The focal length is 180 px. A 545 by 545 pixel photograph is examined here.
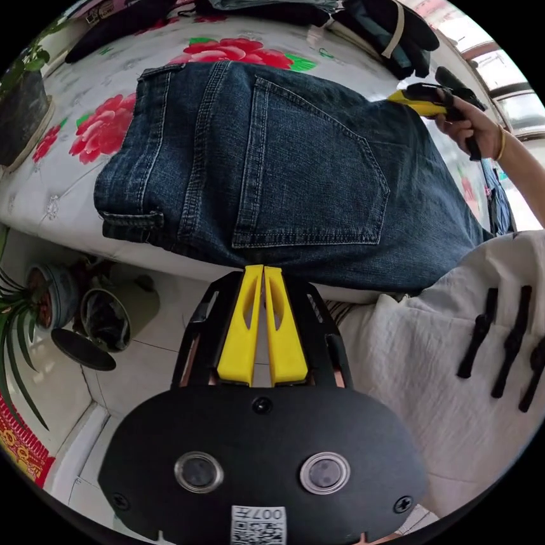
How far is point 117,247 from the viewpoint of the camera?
0.138 meters

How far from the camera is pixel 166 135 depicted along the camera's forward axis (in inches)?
4.40

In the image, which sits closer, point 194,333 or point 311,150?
point 194,333

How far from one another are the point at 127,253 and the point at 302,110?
22.3cm

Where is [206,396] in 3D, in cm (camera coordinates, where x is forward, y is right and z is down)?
(4.8, -2.1, 4.1)

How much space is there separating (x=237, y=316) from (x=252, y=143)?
132mm

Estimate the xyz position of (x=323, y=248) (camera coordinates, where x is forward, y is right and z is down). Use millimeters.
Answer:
(160, 47, -22)

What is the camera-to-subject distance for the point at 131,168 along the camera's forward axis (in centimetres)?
10.0

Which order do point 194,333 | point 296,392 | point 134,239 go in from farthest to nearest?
point 134,239
point 194,333
point 296,392

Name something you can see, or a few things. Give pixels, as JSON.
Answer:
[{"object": "white flowered bed", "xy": [86, 77]}]

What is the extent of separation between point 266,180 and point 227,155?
3.7 centimetres

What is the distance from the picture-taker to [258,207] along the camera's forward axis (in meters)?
0.137

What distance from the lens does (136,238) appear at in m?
0.128

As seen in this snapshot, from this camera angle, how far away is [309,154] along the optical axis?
140mm

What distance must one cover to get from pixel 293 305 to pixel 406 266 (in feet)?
0.611

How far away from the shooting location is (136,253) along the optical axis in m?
0.143

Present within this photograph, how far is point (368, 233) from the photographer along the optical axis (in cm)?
16.6

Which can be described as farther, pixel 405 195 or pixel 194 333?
pixel 405 195
